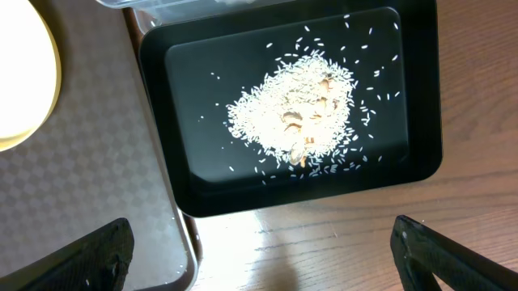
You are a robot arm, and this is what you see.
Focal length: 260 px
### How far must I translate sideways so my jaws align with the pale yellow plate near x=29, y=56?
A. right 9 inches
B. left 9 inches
B. left 9 inches

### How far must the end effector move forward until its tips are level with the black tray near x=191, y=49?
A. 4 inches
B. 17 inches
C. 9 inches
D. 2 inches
C. 9 inches

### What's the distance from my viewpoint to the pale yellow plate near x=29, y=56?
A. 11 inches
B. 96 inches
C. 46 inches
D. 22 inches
A. 11 inches

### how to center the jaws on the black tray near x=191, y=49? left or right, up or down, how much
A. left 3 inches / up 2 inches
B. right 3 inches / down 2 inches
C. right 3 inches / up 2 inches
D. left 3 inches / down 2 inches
A. left 3 inches / up 2 inches

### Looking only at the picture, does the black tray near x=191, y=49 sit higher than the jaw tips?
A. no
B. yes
B. yes

